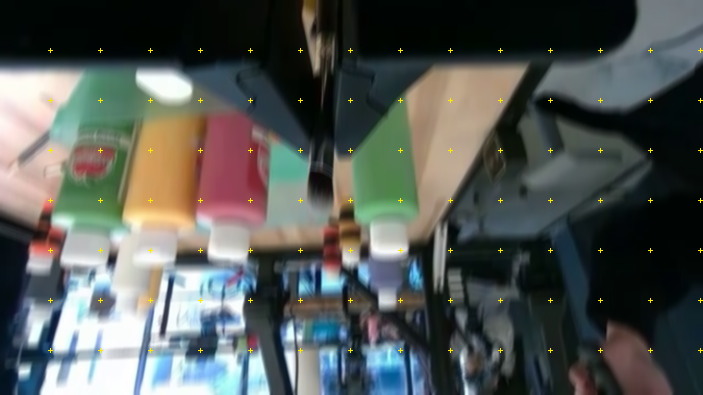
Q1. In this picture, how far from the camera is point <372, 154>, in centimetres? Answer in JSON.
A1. {"value_cm": 27.1}

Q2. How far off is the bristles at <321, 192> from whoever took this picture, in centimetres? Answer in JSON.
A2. {"value_cm": 9.5}

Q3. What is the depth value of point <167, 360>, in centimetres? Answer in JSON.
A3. {"value_cm": 467.3}

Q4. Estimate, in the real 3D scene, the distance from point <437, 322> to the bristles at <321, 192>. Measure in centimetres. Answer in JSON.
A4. {"value_cm": 70.8}

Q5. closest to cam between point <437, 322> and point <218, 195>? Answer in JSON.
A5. {"value": "point <218, 195>"}

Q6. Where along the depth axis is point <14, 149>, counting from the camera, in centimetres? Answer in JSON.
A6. {"value_cm": 40.3}

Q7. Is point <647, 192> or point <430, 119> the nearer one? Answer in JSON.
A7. {"value": "point <430, 119>"}

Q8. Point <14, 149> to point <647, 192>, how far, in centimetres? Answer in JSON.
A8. {"value_cm": 312.0}

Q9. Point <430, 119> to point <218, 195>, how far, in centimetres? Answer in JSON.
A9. {"value_cm": 24.1}

